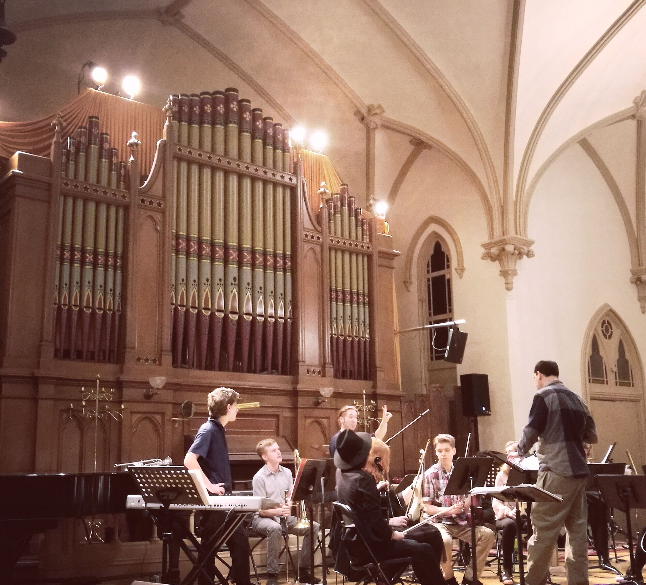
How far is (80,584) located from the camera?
6634 millimetres

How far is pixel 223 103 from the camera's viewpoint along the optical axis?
10.5 metres

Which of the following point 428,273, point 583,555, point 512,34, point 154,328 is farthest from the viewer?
point 428,273

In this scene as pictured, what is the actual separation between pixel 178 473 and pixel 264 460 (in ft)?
9.52

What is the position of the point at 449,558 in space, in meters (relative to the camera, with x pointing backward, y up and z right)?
(-6.14, -2.31, 1.10)

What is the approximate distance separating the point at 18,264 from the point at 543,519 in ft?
20.3

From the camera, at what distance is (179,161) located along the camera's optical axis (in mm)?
9845

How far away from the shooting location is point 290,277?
1027 centimetres

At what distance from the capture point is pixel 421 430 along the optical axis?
36.6ft

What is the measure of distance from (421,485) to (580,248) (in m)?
8.75

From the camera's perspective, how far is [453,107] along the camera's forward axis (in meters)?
12.0

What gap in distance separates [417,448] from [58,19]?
329 inches

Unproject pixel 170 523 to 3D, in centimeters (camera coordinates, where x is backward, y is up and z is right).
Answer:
(-479, -154, -102)

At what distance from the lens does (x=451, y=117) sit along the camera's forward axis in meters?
12.1

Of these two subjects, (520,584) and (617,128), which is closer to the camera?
(520,584)

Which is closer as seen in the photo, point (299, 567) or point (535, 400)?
point (535, 400)

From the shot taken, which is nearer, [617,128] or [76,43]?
[76,43]

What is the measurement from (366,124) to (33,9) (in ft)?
17.9

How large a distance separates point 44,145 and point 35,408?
11.4ft

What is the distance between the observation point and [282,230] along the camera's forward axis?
34.2ft

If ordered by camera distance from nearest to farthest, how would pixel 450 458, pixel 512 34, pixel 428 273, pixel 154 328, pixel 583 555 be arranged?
pixel 583 555, pixel 450 458, pixel 154 328, pixel 512 34, pixel 428 273

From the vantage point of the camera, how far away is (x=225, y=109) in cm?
1046

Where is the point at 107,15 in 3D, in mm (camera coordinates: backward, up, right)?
(-11264, 4233, -3290)
